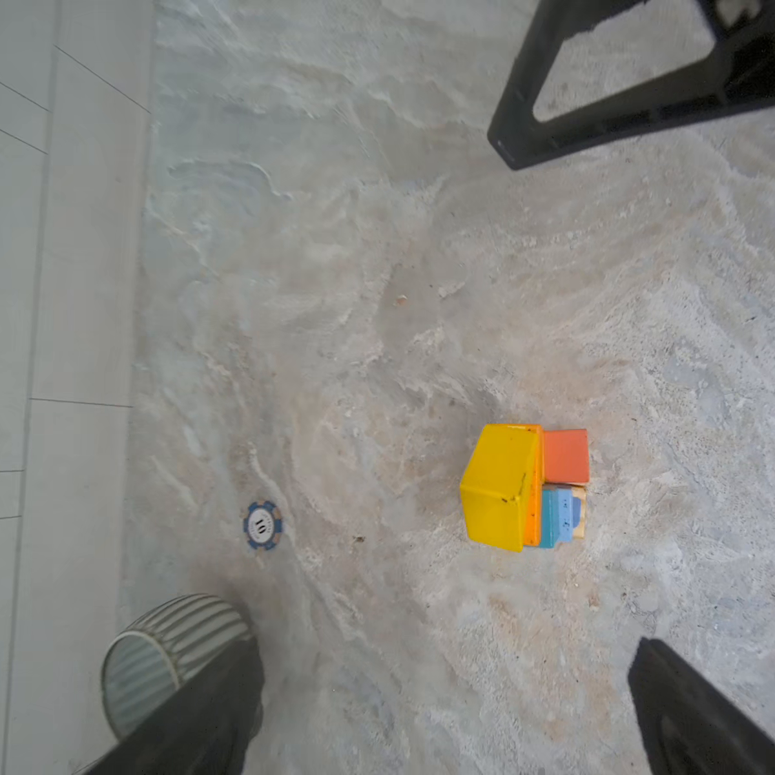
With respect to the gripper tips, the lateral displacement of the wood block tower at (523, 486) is 0.04 m right.
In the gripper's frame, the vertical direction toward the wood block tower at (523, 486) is down.
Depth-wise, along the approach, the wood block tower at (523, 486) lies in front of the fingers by 0.12 m.
